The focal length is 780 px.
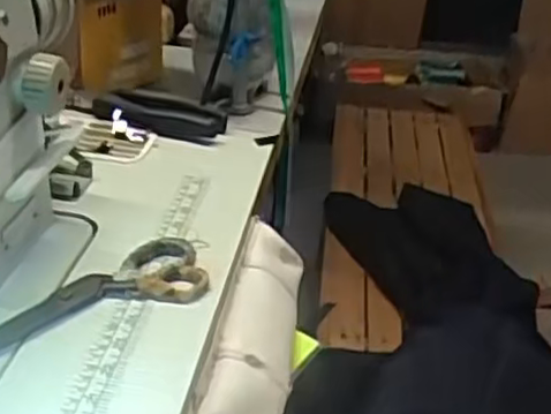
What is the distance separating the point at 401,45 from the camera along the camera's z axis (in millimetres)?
2665

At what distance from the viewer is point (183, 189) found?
0.681 meters

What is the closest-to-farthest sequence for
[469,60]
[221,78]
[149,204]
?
[149,204]
[221,78]
[469,60]

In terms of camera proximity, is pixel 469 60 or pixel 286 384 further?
pixel 469 60

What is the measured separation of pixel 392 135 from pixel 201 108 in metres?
0.904

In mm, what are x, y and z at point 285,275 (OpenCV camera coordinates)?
(8, 56, 643)

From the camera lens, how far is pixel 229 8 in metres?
0.845

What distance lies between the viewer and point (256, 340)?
54.5 cm

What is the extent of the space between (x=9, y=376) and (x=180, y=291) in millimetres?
130

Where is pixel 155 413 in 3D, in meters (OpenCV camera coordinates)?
(-0.071, 0.122, 0.459)

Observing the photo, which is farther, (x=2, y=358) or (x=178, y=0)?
(x=178, y=0)

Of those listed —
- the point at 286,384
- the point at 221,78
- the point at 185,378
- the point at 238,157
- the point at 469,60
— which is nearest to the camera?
the point at 185,378

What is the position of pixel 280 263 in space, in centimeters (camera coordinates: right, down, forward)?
(0.4, 4.7, 65.0)

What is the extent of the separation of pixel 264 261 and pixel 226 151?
0.169 meters

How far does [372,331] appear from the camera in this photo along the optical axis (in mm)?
1077

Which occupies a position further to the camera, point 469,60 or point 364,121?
point 469,60

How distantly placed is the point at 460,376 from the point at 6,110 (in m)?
0.435

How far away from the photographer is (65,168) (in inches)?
27.10

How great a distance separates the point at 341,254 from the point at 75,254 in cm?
65.5

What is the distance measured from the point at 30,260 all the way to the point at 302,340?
0.210 meters

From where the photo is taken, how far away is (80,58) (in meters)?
0.809

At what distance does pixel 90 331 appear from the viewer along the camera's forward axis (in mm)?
513

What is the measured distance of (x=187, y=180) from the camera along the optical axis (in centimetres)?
69.5
